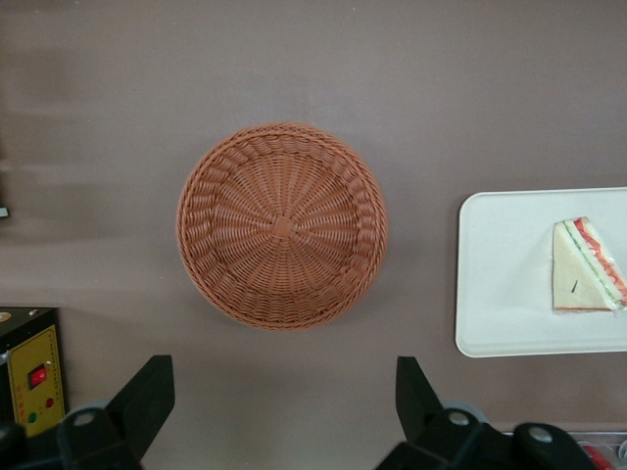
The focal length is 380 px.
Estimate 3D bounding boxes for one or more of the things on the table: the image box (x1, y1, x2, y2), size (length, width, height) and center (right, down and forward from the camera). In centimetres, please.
- brown wicker basket: [176, 122, 388, 330]; [28.3, 28.0, 6.0]; [-4.3, -0.9, 55.2] cm

